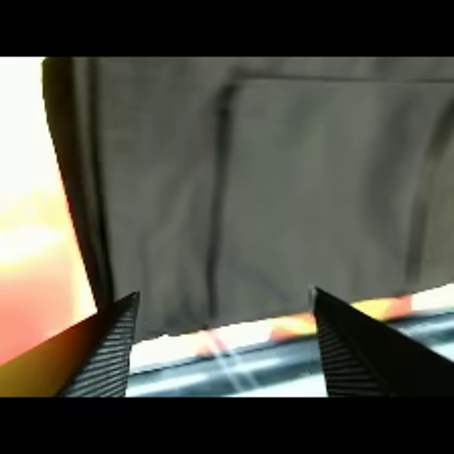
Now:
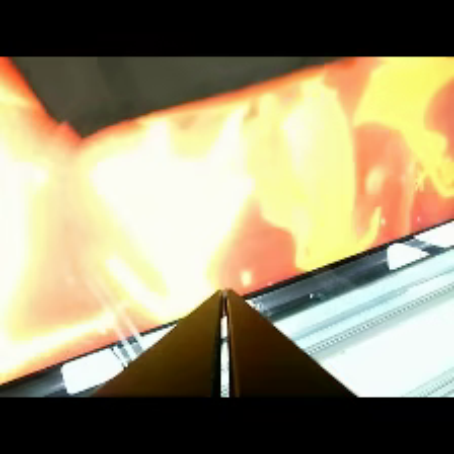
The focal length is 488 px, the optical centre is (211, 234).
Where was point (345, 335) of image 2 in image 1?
out of view
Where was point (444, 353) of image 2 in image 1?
out of view
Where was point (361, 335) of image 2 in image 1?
out of view
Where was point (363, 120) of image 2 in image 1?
out of view
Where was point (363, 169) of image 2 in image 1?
out of view
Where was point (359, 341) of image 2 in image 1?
out of view
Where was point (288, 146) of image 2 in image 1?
out of view
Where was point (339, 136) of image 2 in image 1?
out of view
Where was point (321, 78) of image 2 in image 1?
out of view
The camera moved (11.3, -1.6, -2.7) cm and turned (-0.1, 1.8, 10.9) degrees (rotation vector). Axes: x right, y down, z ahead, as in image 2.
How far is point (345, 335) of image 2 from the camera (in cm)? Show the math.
In image 1: out of view, so can't triangulate
Depth: about 39.2 cm
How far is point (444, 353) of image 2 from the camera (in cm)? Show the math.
In image 1: out of view, so can't triangulate
Depth: about 45.1 cm
